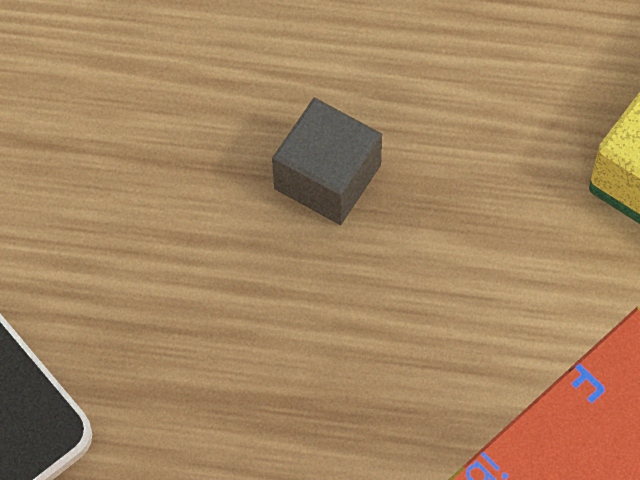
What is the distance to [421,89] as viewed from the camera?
29.90 inches

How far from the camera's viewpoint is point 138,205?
2.435 feet

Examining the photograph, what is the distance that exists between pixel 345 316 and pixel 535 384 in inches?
2.70

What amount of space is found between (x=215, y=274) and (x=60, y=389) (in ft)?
0.22

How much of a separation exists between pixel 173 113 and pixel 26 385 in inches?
4.55

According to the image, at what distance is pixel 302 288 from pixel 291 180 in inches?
1.47

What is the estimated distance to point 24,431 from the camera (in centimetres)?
70.0

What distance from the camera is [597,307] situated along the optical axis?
0.72 meters

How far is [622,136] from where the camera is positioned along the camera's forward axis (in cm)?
71.3

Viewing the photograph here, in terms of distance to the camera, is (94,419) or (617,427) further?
(94,419)

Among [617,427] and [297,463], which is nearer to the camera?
[617,427]

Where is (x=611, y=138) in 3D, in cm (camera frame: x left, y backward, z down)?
(-9.8, -71.3, -3.4)

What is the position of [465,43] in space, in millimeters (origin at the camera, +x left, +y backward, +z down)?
(-53, -767, -71)

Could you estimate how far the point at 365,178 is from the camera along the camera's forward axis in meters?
0.73

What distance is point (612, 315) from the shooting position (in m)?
0.72

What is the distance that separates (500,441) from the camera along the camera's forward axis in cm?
39.9

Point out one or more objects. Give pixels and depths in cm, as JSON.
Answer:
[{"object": "block", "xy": [327, 161], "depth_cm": 71.8}]
